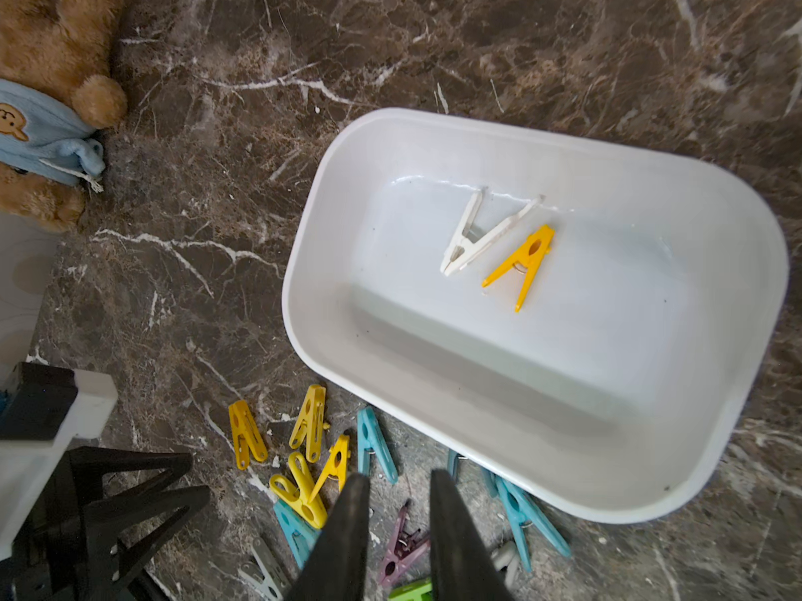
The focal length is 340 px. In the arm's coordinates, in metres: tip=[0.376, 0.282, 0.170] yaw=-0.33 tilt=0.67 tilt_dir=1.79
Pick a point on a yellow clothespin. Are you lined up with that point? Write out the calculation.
Yellow clothespin: at (524, 263)
Where the gripper would land, going straight down: (481, 397)
Offset right in the image ≈ 0.031 m
Offset up in the image ≈ 0.085 m
Image right, in the arm's axes = (cos(yaw), sin(yaw)) = (cos(-0.33), sin(-0.33)) = (0.946, -0.324)
Image up, in the arm's axes = (-sin(yaw), cos(yaw)) = (0.324, 0.946)
Move = offset right × image right + offset up × image up = 0.031 × (0.946, -0.324) + 0.085 × (0.324, 0.946) = (0.057, 0.070) m
Goal = tip + move = (0.376, 0.282) + (0.057, 0.070) = (0.433, 0.352) m
Distance to move = √(0.057² + 0.070²) = 0.090 m
Lined up (within 0.02 m)? 0.090 ≥ 0.02, so no
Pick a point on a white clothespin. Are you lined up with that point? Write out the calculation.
White clothespin: at (472, 252)
Where the gripper would land, going straight down: (481, 397)
Offset right in the image ≈ -0.002 m
Offset up in the image ≈ 0.093 m
Image right, in the arm's axes = (cos(yaw), sin(yaw)) = (cos(-0.33), sin(-0.33)) = (0.946, -0.324)
Image up, in the arm's axes = (-sin(yaw), cos(yaw)) = (0.324, 0.946)
Move = offset right × image right + offset up × image up = -0.002 × (0.946, -0.324) + 0.093 × (0.324, 0.946) = (0.028, 0.089) m
Goal = tip + move = (0.376, 0.282) + (0.028, 0.089) = (0.404, 0.371) m
Distance to move = √(0.028² + 0.089²) = 0.093 m
Lined up (within 0.02 m)? 0.093 ≥ 0.02, so no
